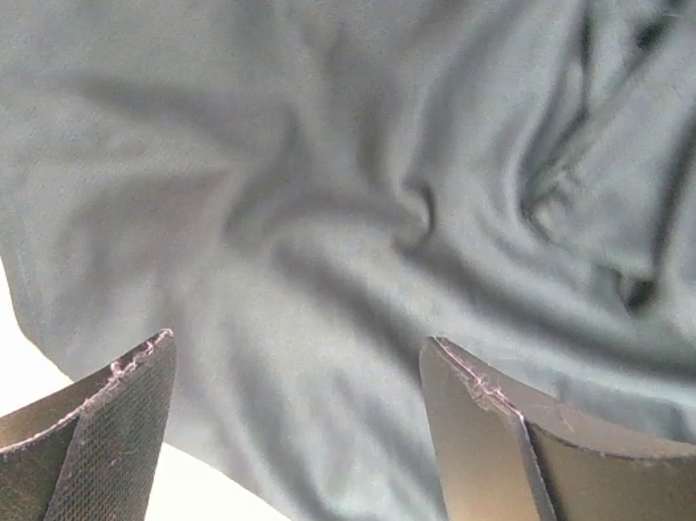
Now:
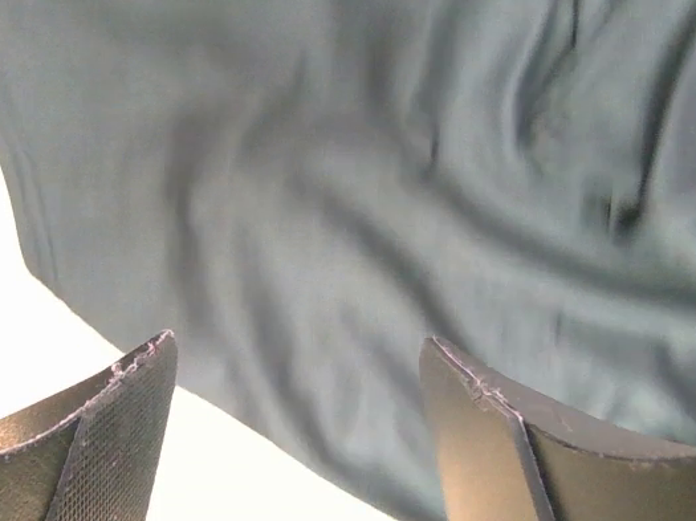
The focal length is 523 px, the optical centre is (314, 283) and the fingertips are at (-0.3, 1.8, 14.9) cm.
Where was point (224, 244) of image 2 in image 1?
[211, 314]
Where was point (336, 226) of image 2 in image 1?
[327, 297]
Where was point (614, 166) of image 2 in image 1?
[626, 235]
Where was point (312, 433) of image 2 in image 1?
[302, 492]
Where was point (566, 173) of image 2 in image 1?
[574, 241]
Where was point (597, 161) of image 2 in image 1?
[608, 229]
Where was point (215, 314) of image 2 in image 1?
[202, 378]
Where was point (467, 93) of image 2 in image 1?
[466, 165]
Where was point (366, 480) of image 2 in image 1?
out of view
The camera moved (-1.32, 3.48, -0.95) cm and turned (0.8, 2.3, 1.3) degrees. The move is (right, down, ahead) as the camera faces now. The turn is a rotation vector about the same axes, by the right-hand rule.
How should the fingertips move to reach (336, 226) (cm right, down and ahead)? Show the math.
Match in image 1: (327, 297)
Lens distortion: small
Corrected for the turn = (327, 297) rotated by (-0.8, -2.3, -1.3) degrees = (306, 304)
Shift in y = 304 - 226 = 78 px
Pixels from centre = 304 - 283 = 21 px
Depth = (focal length × move down - pixels from centre × move ahead) / shift = (523 × 3.48 - 21 × (-0.95)) / 78 = (1820.04 - (-19.95)) / 78 = 1839.99 / 78 = 23.6 cm
Right of the camera = (x - centre x) × depth / focal length = (336 - 314) × 23.6 / 523 = 1.0 cm
Down from the camera = (y - centre y) × depth / focal length = (226 - 283) × 23.6 / 523 = -2.6 cm
Offset = (right, down, depth) - fingertips = (1.0, -2.6, 23.6) - (-0.3, 1.8, 14.9) = (1.3, -4.4, 8.7) cm
Would closing now pinch that exact spot? no
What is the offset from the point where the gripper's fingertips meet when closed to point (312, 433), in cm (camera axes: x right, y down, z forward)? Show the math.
Match in image 1: (302, 492)
Lens distortion: small
Corrected for the turn = (302, 492) rotated by (-0.8, -2.3, -1.3) degrees = (286, 501)
Shift in y = 501 - 433 = 68 px
Pixels from centre = 501 - 283 = 218 px
Depth = (focal length × move down - pixels from centre × move ahead) / shift = (523 × 3.48 - 218 × (-0.95)) / 68 = (1820.04 - (-207.1)) / 68 = 2027.14 / 68 = 29.8 cm
Right of the camera = (x - centre x) × depth / focal length = (312 - 314) × 29.8 / 523 = -0.1 cm
Down from the camera = (y - centre y) × depth / focal length = (433 - 283) × 29.8 / 523 = 8.5 cm
Offset = (right, down, depth) - fingertips = (-0.1, 8.5, 29.8) - (-0.3, 1.8, 14.9) = (0.2, 6.7, 14.9) cm
Would closing now pinch that exact spot? no
